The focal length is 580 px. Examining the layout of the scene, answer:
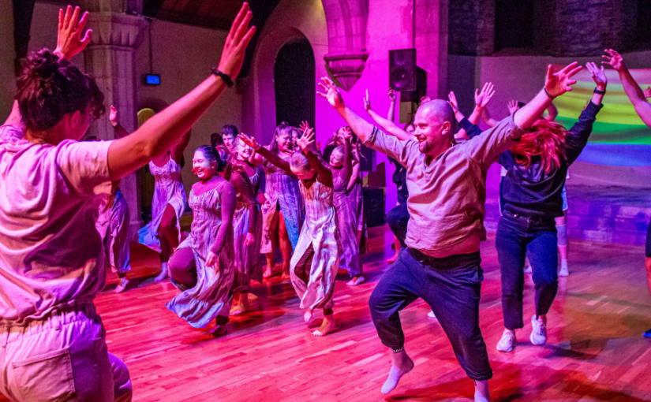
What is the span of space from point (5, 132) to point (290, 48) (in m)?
10.3

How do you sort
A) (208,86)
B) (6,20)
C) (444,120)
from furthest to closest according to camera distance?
(6,20), (444,120), (208,86)

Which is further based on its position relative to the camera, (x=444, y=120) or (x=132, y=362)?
(x=132, y=362)

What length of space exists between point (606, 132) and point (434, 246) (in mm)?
9175

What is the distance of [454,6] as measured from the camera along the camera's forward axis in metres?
10.8

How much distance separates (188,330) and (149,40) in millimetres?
7457

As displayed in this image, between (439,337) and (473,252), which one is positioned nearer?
(473,252)

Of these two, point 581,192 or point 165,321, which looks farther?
point 581,192

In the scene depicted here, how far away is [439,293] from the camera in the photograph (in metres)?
2.98

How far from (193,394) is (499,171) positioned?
8.94 metres

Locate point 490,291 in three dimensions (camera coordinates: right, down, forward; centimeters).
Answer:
(165, 90, 576)

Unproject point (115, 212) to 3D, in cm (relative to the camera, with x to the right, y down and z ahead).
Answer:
(-212, 12, 582)

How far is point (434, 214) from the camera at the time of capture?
296cm

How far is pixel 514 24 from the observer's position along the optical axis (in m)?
11.2

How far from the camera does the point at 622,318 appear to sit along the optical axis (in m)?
4.83

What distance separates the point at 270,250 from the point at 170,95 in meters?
5.69

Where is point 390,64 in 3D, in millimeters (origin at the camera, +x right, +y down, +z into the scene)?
(981, -2050, 8633)

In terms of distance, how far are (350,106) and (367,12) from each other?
1.62 metres

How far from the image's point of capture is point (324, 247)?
14.7 feet

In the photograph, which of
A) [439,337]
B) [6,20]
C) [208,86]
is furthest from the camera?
[6,20]

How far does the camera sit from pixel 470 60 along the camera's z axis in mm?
10773

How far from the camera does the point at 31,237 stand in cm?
156

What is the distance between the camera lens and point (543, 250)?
380 cm
